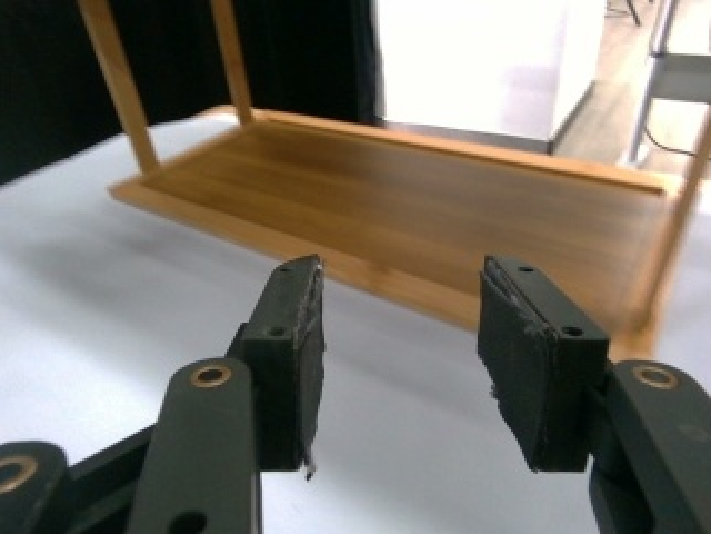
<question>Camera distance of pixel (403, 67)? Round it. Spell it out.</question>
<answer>Seventy-nine inches.</answer>
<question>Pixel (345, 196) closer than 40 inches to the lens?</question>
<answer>Yes.</answer>
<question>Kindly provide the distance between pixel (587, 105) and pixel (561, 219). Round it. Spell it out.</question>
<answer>Eighty-seven inches.</answer>
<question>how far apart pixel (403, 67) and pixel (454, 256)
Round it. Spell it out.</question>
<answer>Seventy-four inches.</answer>
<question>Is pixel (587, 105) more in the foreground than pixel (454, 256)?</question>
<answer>No.</answer>
